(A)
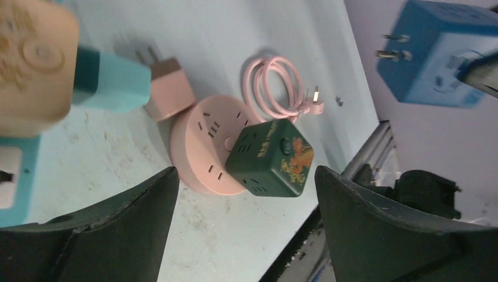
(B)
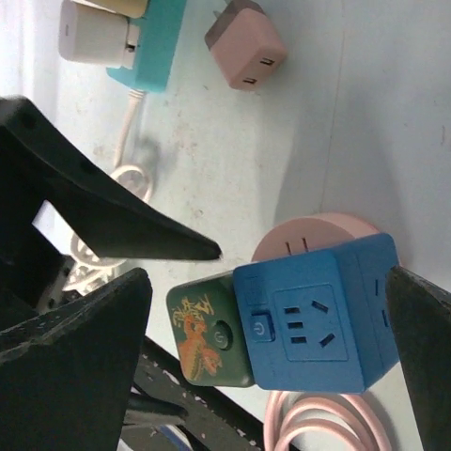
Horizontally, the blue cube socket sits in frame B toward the right.
